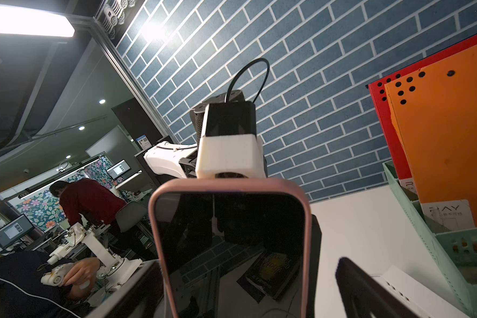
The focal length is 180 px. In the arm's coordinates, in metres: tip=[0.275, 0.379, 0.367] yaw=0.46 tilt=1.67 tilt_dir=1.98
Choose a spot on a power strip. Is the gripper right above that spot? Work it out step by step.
Power strip: at (428, 306)
Spot straight below the gripper: (243, 264)
Gap right in the image ≈ 0.145 m
Gap up in the image ≈ 0.110 m (as if seen from straight overhead; perspective puts the point's pixel below the landing spot)
Image right, in the arm's axes = (cos(yaw), sin(yaw)) = (cos(0.46), sin(0.46)) = (0.896, 0.444)
Image up, in the arm's axes = (-sin(yaw), cos(yaw)) = (-0.444, 0.896)
Move = gap right × image right + gap up × image up = 0.145 × (0.896, 0.444) + 0.110 × (-0.444, 0.896) = (0.081, 0.163) m
Goal = tip + move = (0.275, 0.379) + (0.081, 0.163) = (0.356, 0.542) m
Distance to move = √(0.081² + 0.163²) = 0.182 m
Lined up (within 0.02 m)? 0.182 ≥ 0.02, so no
